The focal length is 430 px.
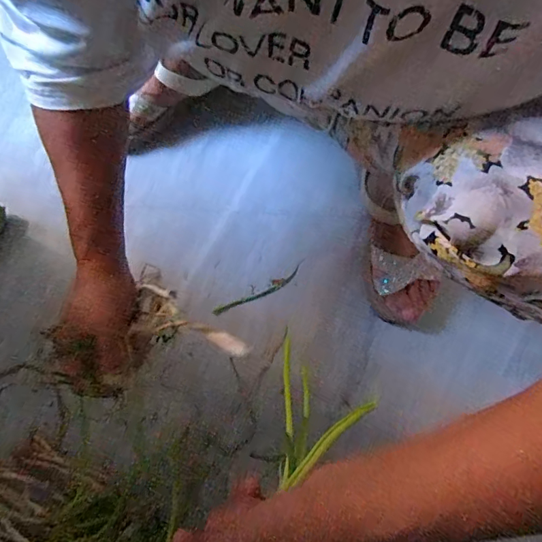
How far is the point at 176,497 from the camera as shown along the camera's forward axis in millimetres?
510

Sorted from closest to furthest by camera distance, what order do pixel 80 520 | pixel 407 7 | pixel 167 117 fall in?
pixel 407 7 < pixel 80 520 < pixel 167 117

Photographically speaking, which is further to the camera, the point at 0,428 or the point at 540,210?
the point at 0,428

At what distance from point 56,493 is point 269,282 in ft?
1.176

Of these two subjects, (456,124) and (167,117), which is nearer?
(456,124)

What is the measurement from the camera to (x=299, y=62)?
22.2 cm

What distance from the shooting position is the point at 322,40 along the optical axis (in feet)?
0.669

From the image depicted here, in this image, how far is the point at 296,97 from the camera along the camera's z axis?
249 mm

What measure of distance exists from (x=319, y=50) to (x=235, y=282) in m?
0.402

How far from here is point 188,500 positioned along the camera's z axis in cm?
51.0

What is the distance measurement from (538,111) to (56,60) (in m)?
0.328

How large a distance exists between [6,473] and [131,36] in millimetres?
506

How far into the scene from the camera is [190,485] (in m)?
0.517

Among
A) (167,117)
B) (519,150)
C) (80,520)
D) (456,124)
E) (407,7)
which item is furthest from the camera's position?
(167,117)

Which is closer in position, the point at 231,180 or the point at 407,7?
the point at 407,7

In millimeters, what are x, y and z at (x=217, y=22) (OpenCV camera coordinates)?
(-27, -126, 218)

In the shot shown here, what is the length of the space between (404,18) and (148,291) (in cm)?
29.9

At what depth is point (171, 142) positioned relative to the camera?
0.612m

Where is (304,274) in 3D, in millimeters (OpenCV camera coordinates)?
(45, 4, 586)

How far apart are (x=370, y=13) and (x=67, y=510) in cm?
56.9

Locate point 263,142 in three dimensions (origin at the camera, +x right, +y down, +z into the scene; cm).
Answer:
(-1.0, -18.8, 62.8)

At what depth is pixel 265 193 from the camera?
0.618 m

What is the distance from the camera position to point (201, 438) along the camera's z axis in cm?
53.7
